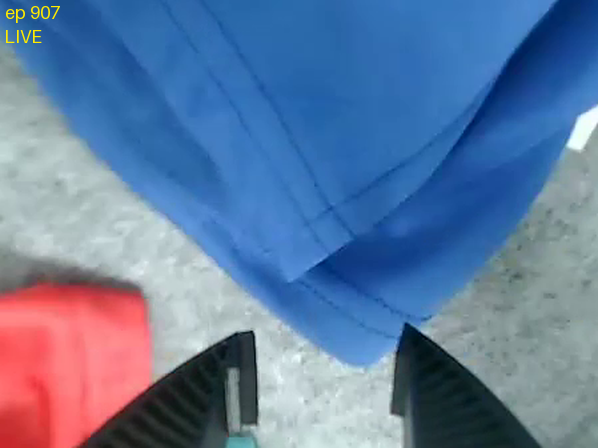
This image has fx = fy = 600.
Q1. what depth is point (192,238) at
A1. about 0.153 meters

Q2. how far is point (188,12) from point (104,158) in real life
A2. about 0.039 meters

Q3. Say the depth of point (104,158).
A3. about 0.141 meters

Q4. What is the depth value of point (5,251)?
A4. about 0.151 meters

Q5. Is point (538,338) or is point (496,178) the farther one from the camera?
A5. point (538,338)

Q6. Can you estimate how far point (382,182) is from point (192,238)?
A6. about 0.050 meters

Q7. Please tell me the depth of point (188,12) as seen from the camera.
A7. about 0.126 meters

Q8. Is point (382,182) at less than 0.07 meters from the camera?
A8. no

